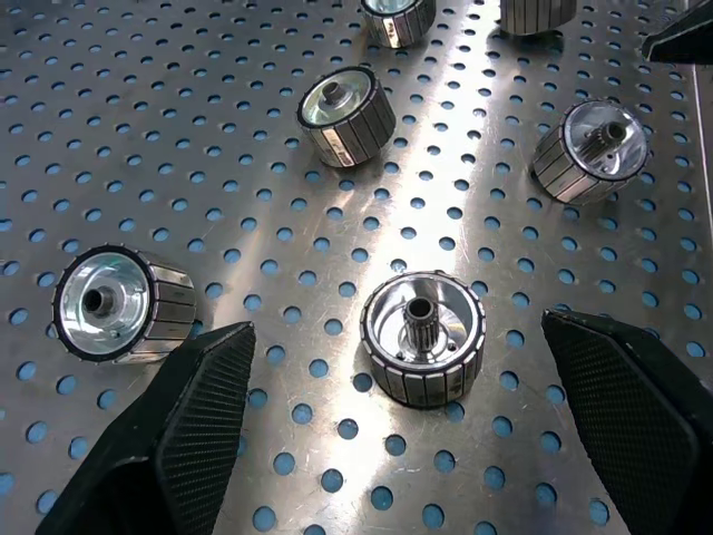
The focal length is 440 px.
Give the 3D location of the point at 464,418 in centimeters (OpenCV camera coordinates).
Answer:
(3.4, 4.8, 14.1)

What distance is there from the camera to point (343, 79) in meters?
0.175

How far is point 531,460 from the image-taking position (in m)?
0.134

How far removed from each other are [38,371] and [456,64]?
0.226 meters

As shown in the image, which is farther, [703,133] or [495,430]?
[703,133]

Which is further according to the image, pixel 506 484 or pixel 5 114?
pixel 5 114

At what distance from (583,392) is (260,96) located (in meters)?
0.192

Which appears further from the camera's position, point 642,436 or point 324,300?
point 324,300

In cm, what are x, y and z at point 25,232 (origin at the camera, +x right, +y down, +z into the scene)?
(-13.6, -1.6, 17.7)

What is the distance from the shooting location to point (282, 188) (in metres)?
0.187

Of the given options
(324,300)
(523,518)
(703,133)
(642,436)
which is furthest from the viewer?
(703,133)

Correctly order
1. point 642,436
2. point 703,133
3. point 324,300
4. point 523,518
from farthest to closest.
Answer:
point 703,133, point 324,300, point 523,518, point 642,436

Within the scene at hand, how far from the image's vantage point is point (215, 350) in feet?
0.272

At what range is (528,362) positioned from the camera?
0.149 meters

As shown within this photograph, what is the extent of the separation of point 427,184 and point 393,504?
0.121 metres

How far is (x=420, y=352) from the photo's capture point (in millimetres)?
128

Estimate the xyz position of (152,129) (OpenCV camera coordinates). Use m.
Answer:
(-0.096, -0.066, 0.204)

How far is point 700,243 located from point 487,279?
88 millimetres

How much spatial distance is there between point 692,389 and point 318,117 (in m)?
0.150

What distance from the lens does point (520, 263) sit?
0.170 m

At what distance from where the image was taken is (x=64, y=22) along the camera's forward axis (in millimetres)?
246

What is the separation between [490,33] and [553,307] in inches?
6.23

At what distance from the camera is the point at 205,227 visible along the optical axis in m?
0.177
